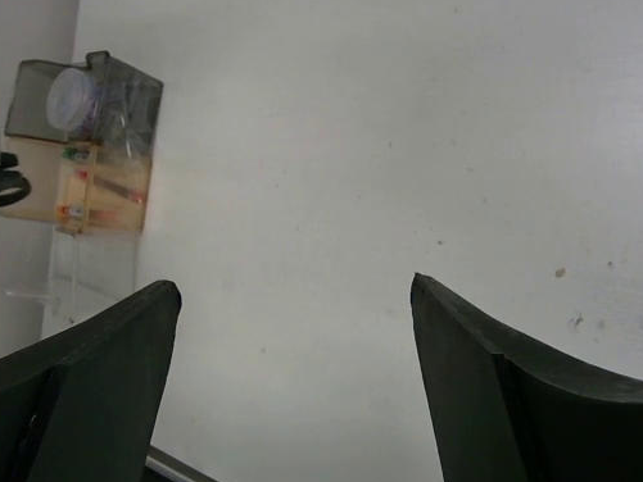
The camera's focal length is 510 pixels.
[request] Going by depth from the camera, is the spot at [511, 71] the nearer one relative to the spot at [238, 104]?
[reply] yes
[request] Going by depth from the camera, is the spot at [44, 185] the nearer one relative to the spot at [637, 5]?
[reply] no
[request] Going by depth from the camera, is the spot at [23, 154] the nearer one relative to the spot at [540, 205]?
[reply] no
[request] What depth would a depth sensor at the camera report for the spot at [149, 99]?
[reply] 46.0 cm
